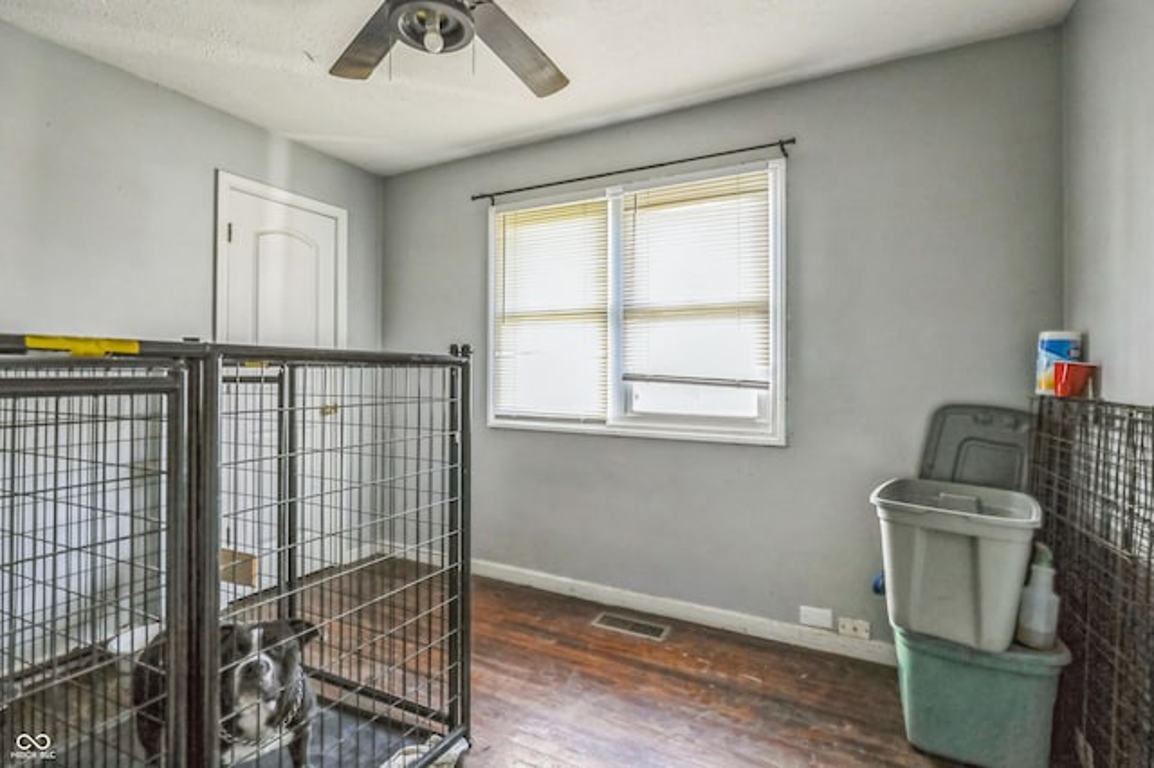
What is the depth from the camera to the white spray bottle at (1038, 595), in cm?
172.9
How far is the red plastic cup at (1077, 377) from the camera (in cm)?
186.3
